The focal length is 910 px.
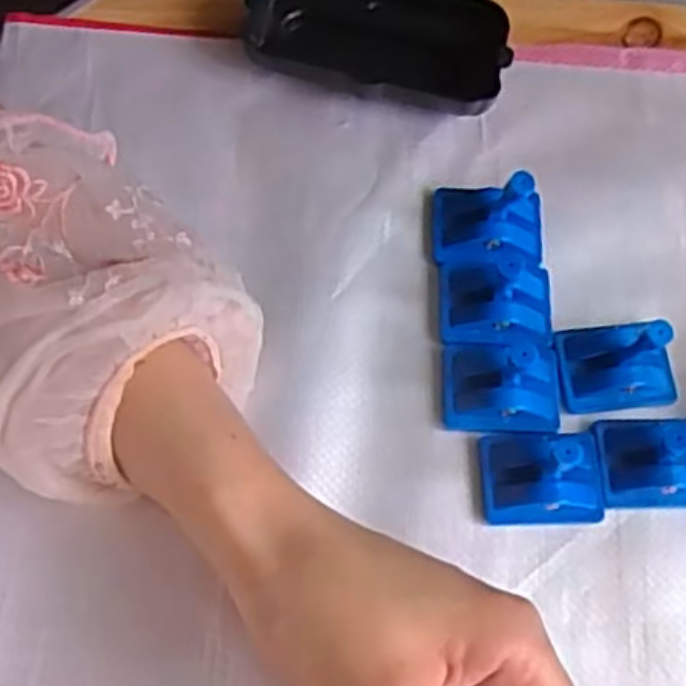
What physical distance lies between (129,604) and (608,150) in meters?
0.271

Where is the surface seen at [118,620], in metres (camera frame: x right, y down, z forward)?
(-0.078, 0.097, 0.317)

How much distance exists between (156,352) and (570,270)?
0.180 meters

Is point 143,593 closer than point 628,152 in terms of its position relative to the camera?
Yes

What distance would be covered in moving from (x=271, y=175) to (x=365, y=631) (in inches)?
8.04

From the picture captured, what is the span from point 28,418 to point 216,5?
0.227 m

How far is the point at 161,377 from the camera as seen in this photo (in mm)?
292

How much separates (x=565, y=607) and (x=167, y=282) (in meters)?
0.186

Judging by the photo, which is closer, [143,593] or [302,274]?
[143,593]

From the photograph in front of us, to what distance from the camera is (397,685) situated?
245mm

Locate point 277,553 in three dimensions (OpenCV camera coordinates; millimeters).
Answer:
(-19, 62, 267)

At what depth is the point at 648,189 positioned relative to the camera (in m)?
0.393

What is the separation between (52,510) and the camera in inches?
12.99

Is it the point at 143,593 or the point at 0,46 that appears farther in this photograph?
the point at 0,46

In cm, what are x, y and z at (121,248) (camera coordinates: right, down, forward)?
(-7.5, -3.2, 30.6)

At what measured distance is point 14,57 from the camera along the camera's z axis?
40.2 centimetres

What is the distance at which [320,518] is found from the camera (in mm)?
279

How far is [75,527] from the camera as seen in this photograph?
1.075 ft

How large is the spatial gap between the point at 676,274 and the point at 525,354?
0.080 metres

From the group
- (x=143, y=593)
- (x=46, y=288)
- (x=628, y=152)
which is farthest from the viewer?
(x=628, y=152)

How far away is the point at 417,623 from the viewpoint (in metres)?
0.257

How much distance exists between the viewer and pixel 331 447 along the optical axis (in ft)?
1.133

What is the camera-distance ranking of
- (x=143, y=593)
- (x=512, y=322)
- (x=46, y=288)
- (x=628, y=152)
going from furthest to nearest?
(x=628, y=152), (x=512, y=322), (x=143, y=593), (x=46, y=288)
